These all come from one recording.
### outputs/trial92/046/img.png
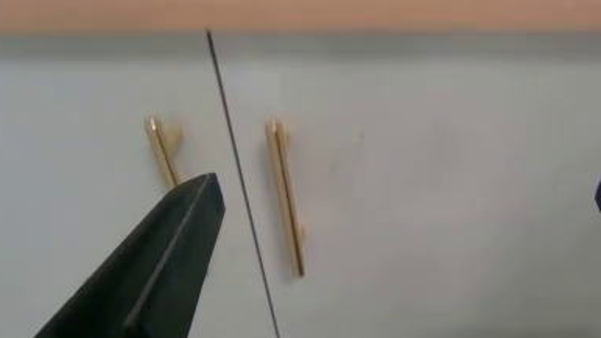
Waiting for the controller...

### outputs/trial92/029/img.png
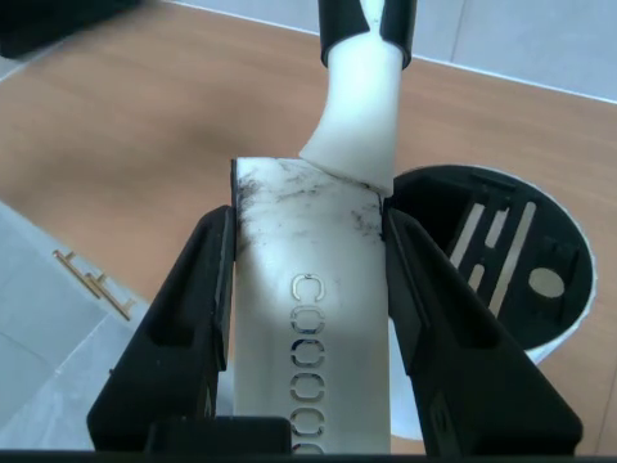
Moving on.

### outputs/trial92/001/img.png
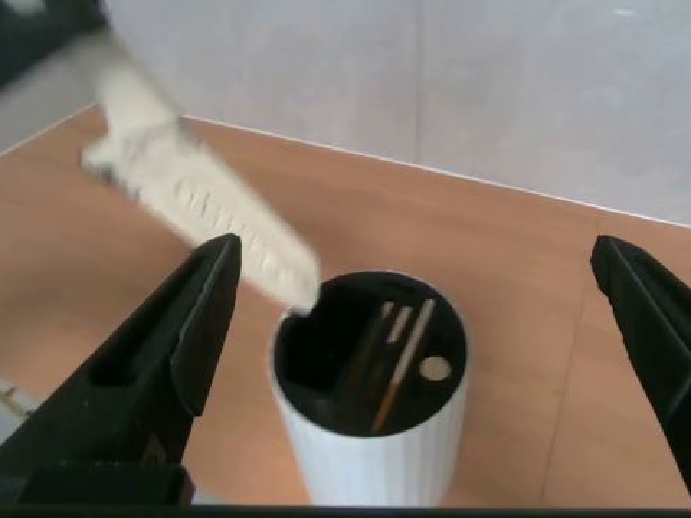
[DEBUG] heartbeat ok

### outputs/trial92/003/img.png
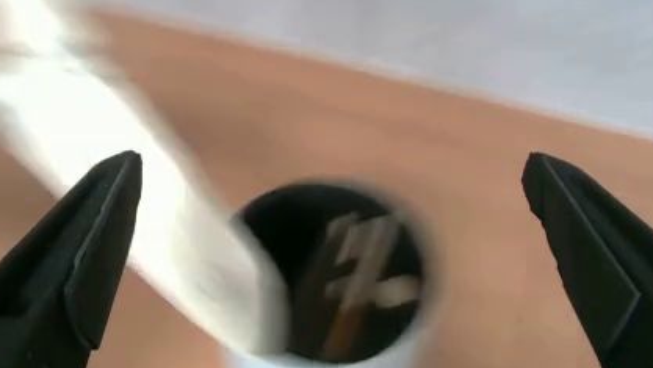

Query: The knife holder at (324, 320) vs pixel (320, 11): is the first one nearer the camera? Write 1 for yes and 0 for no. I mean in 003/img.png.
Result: 1
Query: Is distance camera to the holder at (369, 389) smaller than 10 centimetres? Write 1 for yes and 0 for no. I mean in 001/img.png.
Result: 0
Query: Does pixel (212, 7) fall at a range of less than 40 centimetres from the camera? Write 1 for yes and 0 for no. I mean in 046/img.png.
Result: 1
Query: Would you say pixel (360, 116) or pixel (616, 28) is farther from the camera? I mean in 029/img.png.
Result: Pixel (616, 28).
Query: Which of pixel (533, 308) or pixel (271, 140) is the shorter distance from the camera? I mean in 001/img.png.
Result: Pixel (533, 308).
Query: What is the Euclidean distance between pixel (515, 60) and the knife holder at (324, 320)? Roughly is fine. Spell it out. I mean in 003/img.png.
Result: Fifty centimetres.
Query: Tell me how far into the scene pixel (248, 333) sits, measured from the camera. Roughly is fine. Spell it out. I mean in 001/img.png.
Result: Sixty-one centimetres.
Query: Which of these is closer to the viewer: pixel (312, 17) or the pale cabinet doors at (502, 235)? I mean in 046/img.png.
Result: Pixel (312, 17).
